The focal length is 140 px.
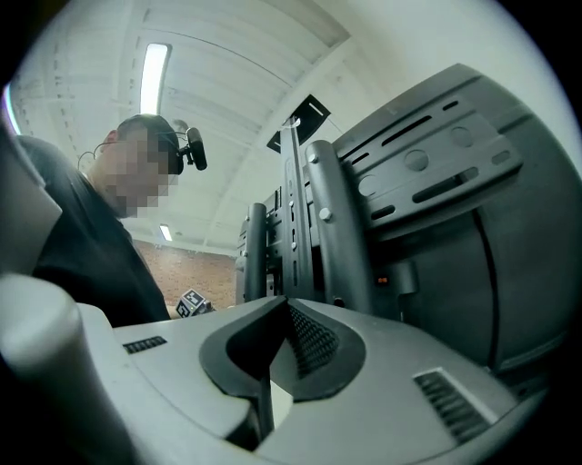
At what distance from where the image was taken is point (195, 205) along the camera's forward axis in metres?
2.50

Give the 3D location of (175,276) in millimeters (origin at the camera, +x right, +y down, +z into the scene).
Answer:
(-3265, 1360, 3225)

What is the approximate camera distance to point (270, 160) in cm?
179.7

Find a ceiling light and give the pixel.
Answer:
[155, 77]

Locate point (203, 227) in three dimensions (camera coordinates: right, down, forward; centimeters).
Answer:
(-226.8, -6.5, 332.7)

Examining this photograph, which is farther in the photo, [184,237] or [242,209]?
[184,237]

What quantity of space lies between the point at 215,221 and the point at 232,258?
187.9 cm

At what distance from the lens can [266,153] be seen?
168.8 cm

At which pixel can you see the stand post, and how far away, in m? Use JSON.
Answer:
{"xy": [331, 226], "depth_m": 0.141}

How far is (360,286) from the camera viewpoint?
0.12 metres

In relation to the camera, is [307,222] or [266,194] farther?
[266,194]

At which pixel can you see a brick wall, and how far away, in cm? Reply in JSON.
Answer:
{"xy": [196, 268], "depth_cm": 369.0}

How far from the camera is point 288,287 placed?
0.750 feet

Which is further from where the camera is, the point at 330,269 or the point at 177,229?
the point at 177,229

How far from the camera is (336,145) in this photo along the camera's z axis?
0.35 meters

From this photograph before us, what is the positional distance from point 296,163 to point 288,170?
0.085ft

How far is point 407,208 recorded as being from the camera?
0.392ft

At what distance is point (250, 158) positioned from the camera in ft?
5.64

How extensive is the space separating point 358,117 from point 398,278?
187.5 centimetres

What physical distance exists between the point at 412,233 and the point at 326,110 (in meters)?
0.49
